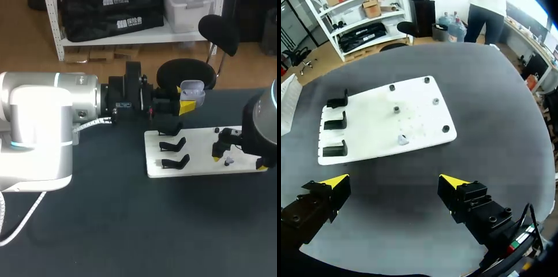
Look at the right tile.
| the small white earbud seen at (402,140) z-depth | 8in |
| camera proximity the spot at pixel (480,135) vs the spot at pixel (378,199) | the spot at pixel (378,199) |
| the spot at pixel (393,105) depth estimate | 9in |
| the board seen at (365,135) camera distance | 9in |
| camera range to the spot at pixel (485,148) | 9in |
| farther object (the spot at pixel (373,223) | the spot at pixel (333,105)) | the spot at pixel (333,105) |
